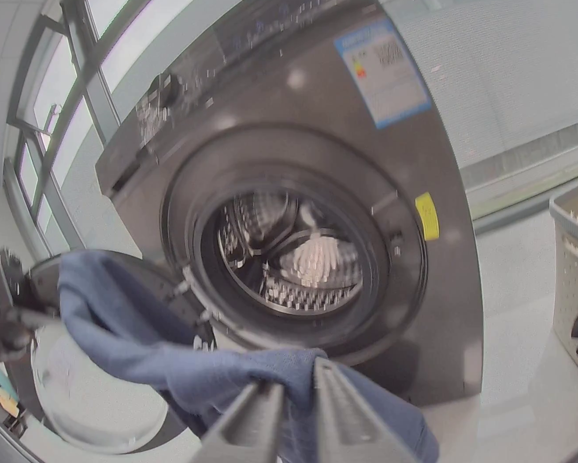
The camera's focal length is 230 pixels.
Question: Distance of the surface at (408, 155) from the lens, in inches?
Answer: 9.2 in

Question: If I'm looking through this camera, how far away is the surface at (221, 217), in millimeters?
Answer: 427 mm

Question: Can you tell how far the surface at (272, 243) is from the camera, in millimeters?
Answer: 702 mm

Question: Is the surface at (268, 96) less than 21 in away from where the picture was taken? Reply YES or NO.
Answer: YES

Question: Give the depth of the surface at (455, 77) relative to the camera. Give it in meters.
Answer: 0.702 m

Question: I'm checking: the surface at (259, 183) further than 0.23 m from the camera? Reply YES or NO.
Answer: YES

